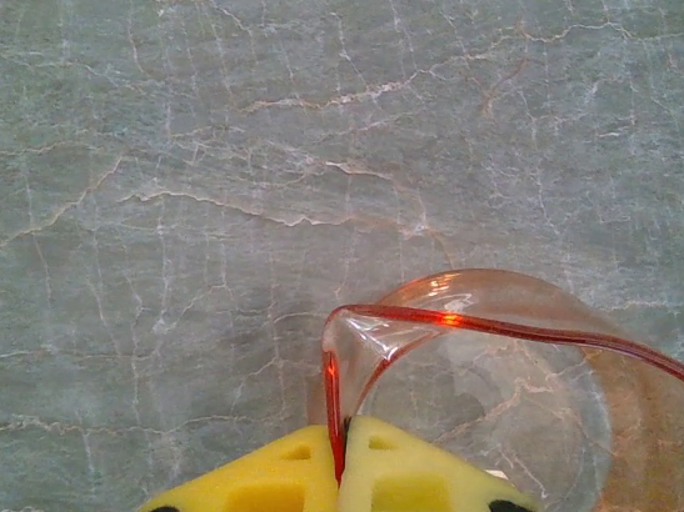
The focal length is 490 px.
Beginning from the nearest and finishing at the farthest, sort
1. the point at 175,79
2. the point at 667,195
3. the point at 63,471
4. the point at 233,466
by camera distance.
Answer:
the point at 233,466
the point at 63,471
the point at 175,79
the point at 667,195

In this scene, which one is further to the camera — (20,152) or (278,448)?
(20,152)

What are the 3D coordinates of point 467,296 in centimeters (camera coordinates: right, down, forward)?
(4.5, 1.5, 17.5)

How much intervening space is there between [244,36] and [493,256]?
0.120 m

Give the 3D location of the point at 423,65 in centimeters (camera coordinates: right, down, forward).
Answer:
(3.0, -7.1, 18.5)

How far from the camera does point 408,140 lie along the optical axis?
180 mm

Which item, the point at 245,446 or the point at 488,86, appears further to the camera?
the point at 488,86

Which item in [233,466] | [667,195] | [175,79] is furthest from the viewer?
[667,195]

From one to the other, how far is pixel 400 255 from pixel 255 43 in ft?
0.302

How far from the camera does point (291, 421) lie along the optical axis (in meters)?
0.161

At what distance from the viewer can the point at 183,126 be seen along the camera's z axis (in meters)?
0.169

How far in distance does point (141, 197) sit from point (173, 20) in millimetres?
65

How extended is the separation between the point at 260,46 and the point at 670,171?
0.544 ft

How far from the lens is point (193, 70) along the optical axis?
172 mm

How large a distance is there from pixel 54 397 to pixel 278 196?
9.6 centimetres

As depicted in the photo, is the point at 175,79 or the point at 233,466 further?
the point at 175,79

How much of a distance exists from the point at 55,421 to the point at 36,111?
10.1 cm

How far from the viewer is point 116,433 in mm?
153

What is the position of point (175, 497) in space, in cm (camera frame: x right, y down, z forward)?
(-2.2, 3.2, 6.5)

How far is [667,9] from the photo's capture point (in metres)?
0.204

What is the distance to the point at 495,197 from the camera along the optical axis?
0.598 ft

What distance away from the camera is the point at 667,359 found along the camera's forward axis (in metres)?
0.184

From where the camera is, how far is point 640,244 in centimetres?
18.8
